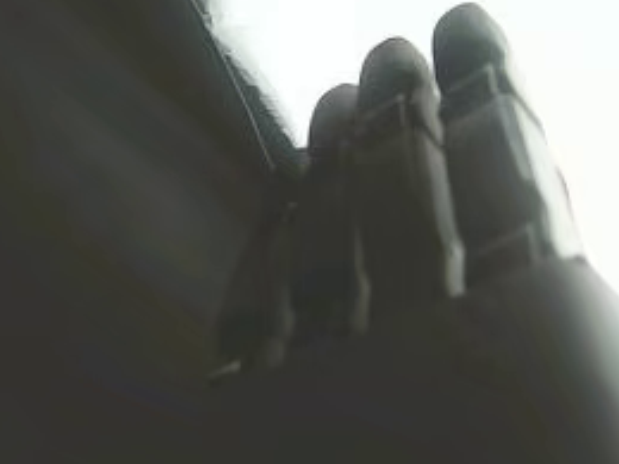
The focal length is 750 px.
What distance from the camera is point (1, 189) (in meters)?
0.666

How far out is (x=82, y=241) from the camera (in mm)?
693

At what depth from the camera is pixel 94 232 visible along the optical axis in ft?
2.284

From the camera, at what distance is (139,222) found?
707 mm

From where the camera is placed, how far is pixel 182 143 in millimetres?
717
